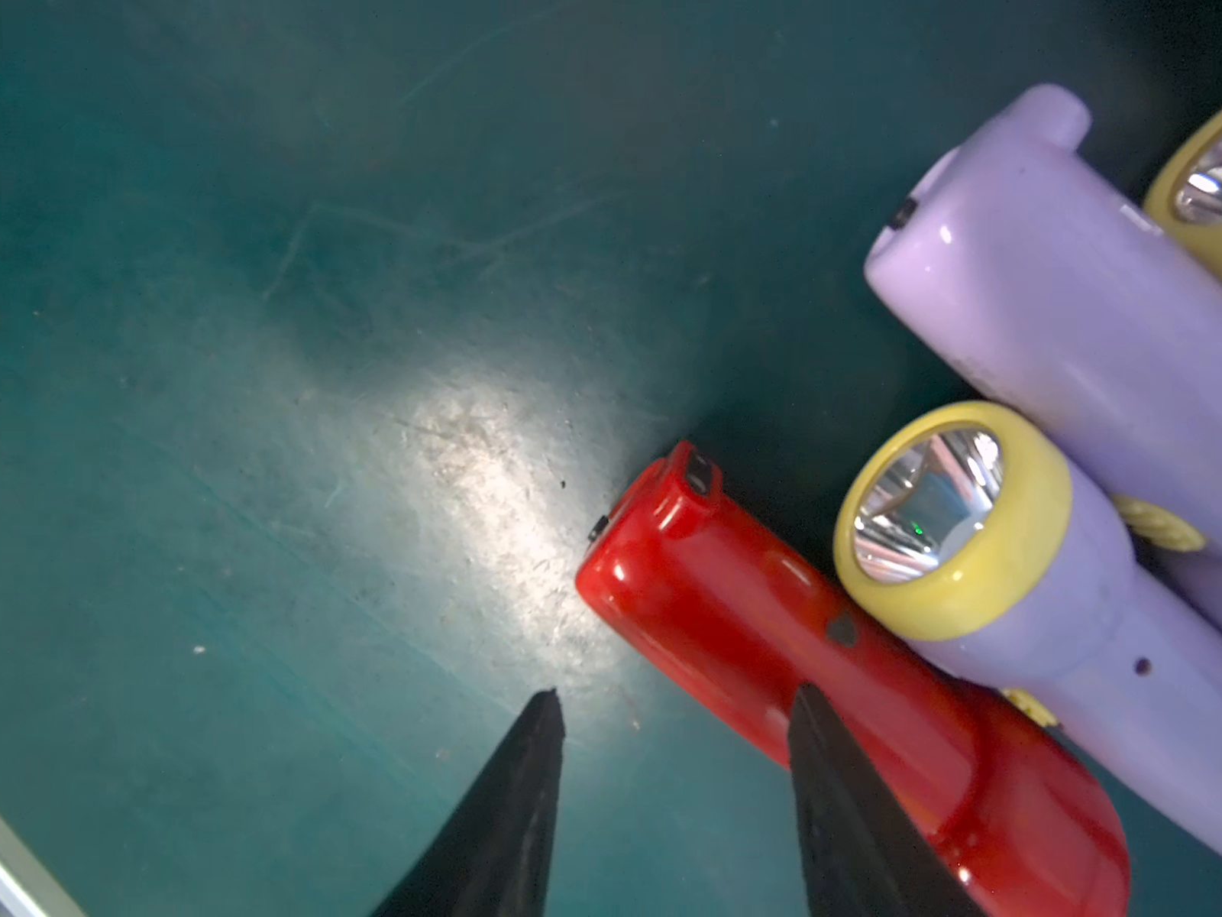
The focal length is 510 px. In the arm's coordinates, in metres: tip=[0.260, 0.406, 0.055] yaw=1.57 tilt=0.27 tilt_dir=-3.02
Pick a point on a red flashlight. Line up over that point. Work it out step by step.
Red flashlight: pixel (760, 636)
Going straight down, the gripper lands at: (666, 610)
Gap right in the image ≈ 0.019 m
Gap up in the image ≈ 0.016 m (measured in the arm's xy plane; from this camera angle, the point appears below the landing spot)
Image right, in the arm's axes = (cos(yaw), sin(yaw)) = (cos(1.57), sin(1.57)) = (0.001, 1.000)
Image up, in the arm's axes = (-sin(yaw), cos(yaw)) = (-1.000, 0.001)
Move = gap right × image right + gap up × image up = 0.019 × (0.001, 1.000) + 0.016 × (-1.000, 0.001) = (-0.016, 0.019) m
New position = tip + move = (0.260, 0.406) + (-0.016, 0.019) = (0.244, 0.425) m
Distance to move = √((-0.016)² + 0.019²) = 0.025 m
Lined up already (within 0.02 m)? 0.025 ≥ 0.02, so no
